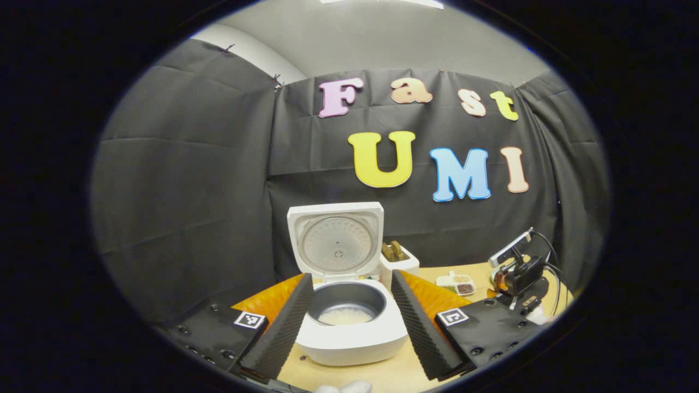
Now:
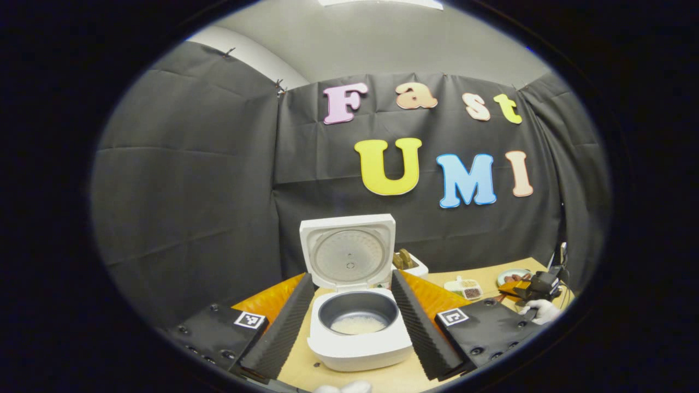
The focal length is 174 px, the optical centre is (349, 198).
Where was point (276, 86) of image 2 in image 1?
[273, 81]
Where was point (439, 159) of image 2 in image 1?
[432, 153]
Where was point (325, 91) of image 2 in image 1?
[321, 86]
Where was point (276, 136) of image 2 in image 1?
[272, 129]
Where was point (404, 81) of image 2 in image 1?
[400, 76]
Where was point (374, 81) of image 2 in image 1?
[370, 76]
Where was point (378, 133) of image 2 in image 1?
[372, 126]
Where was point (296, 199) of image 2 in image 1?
[290, 190]
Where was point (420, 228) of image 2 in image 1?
[412, 222]
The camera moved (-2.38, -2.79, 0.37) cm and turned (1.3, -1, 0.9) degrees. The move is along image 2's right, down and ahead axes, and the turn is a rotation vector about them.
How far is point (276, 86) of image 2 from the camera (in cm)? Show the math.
Same point in image 1: (273, 81)
Lens distortion: too large to triangulate
Depth ≈ 102.3 cm
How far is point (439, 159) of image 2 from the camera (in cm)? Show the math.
Same point in image 1: (432, 153)
Lens distortion: too large to triangulate
Depth ≈ 82.4 cm
